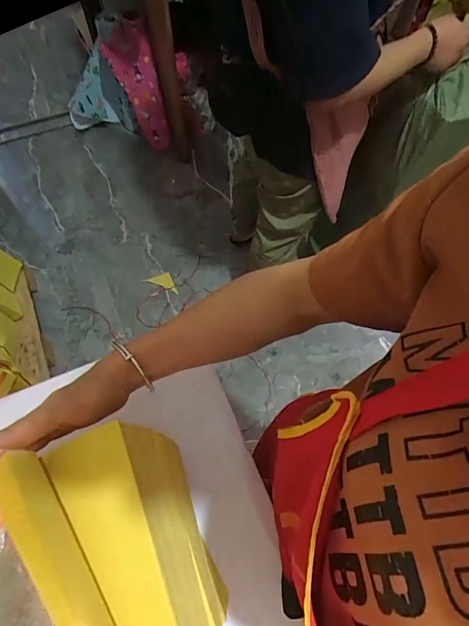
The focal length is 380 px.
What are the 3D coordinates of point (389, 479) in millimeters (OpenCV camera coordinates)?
(66, 71, 161)

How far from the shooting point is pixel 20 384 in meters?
1.085

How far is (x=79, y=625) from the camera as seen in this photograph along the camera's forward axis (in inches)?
7.97

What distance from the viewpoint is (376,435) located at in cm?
17.6

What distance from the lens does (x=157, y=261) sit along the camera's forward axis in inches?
62.60

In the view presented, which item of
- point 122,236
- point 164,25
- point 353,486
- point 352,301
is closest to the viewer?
point 353,486

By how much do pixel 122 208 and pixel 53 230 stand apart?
31.4 cm

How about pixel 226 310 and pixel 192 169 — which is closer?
pixel 226 310

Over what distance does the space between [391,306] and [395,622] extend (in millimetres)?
171

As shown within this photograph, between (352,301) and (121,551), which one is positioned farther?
(352,301)

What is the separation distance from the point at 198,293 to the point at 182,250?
0.781 feet

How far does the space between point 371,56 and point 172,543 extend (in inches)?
35.89

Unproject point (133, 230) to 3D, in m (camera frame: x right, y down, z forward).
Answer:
(-0.438, -0.359, 1.632)

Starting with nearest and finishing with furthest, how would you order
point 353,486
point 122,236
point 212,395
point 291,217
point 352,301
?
point 353,486
point 352,301
point 212,395
point 291,217
point 122,236

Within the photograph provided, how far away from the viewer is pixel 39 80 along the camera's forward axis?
2.015 metres

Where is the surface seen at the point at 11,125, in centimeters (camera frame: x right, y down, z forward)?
(-108.5, -91.3, 183.6)

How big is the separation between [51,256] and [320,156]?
1240 mm

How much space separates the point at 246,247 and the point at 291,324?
1.228 meters

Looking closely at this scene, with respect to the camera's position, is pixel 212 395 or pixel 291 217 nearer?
pixel 212 395

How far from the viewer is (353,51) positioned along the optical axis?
0.703 m

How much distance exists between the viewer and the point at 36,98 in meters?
1.888

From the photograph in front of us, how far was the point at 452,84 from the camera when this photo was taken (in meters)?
0.778

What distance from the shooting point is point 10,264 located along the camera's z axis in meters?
1.386
